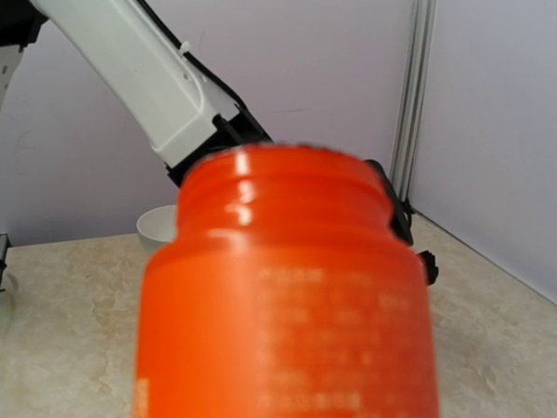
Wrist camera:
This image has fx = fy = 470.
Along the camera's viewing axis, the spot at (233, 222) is 67 mm out.
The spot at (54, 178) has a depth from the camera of 694 mm.
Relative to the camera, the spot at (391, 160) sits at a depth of 951 mm.
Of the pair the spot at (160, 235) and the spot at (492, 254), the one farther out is the spot at (492, 254).
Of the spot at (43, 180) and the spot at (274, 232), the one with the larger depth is the spot at (43, 180).
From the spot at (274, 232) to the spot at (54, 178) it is 722 mm.
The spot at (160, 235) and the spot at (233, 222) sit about 596 mm from each other.
